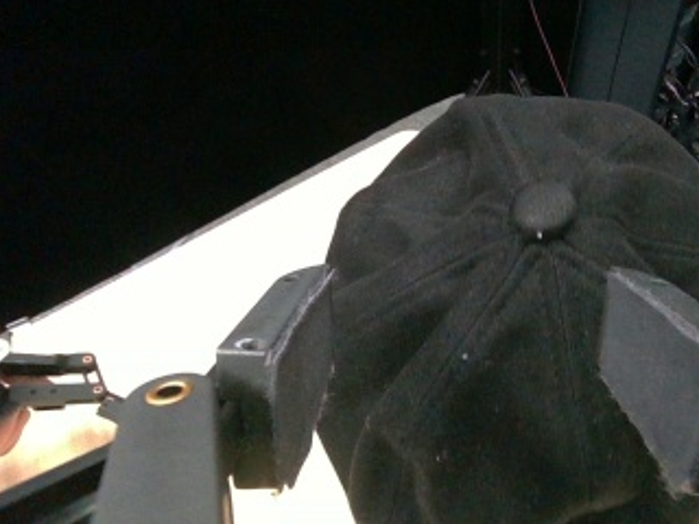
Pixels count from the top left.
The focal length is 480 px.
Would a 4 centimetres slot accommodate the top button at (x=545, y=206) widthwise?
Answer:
yes
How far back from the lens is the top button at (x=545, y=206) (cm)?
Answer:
15.2 centimetres
